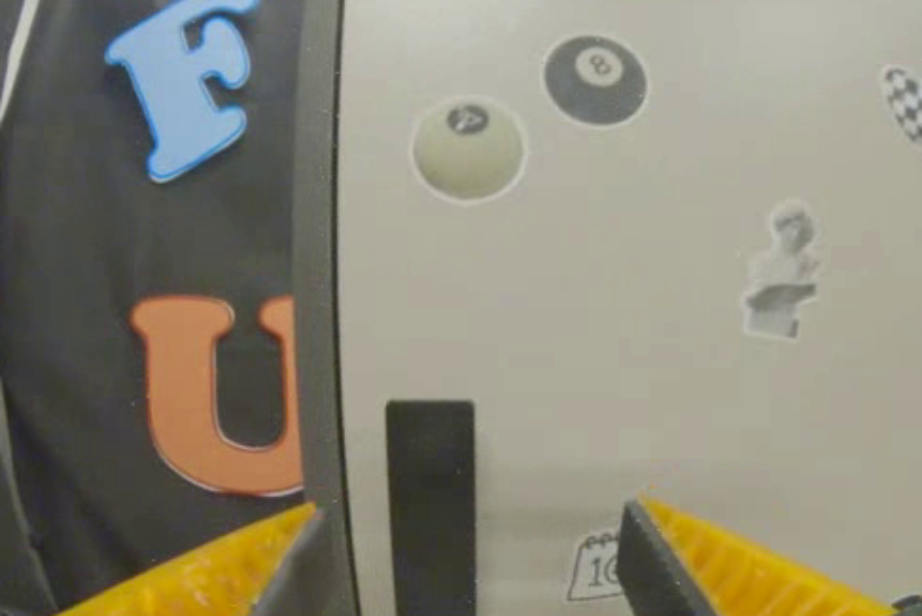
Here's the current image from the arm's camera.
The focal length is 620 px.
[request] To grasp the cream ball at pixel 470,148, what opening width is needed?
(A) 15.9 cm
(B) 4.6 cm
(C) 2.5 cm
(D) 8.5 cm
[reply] (B) 4.6 cm
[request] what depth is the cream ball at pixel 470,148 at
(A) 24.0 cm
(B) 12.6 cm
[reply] (A) 24.0 cm
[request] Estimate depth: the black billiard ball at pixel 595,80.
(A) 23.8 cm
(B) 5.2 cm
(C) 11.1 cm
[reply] (A) 23.8 cm
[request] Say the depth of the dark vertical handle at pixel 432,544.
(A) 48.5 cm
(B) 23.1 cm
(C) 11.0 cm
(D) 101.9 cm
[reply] (B) 23.1 cm
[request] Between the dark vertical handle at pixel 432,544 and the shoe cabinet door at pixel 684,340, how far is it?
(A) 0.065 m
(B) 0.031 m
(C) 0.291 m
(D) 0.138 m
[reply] (D) 0.138 m
